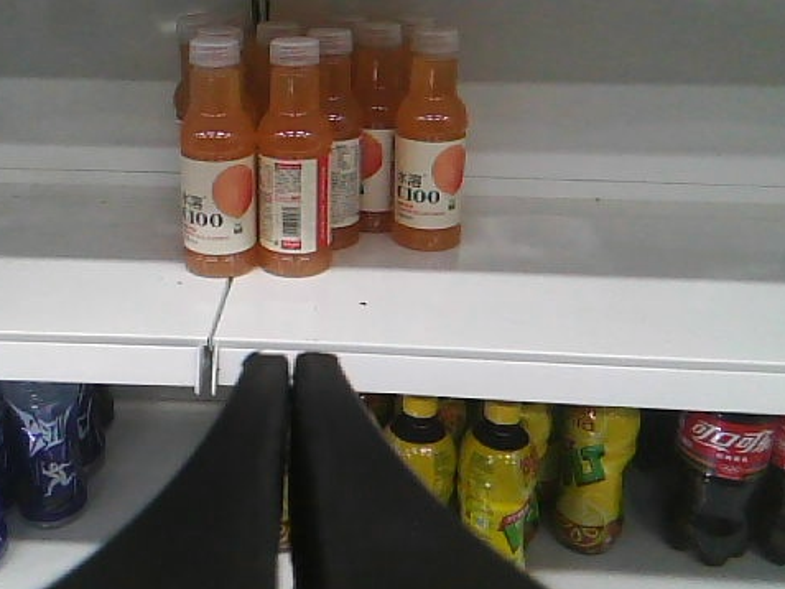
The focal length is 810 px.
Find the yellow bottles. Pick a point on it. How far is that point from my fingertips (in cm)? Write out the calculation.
Where the fingertips would meet: pixel (288, 415), depth ≈ 12.0 cm
Yellow bottles: pixel (501, 476), depth ≈ 68.2 cm
Forward = object depth - fingertip depth = 68.2 - 12.0 = 56.2 cm
Right of the fingertips ≈ 17.7 cm
Down from the fingertips ≈ 19.0 cm
Distance = √(forward² + right² + down²) = √(56.2² + 17.7² + 19.0²) = 61.9 cm
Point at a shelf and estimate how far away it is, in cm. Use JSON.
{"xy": [507, 320], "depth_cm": 62.4}
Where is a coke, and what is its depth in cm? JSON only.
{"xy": [718, 448], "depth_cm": 73.5}
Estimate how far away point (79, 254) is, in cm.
73.9
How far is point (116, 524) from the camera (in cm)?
83.7
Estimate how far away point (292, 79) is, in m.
0.647
